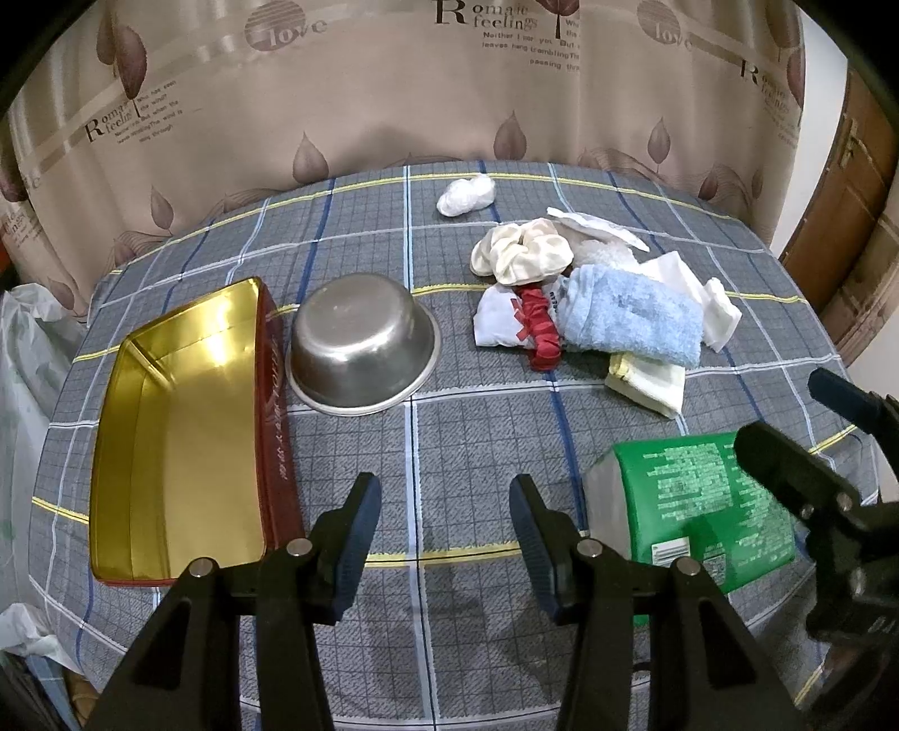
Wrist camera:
Prompt: In this wrist-camera shot, is the red scrunchie to the right or the left of the steel bowl seen at (x=363, y=343)?
Response: right

Prompt: is the steel bowl seen at (x=363, y=343) narrow enough for a gripper opening of 7 centimeters? Return a boolean.
Response: false

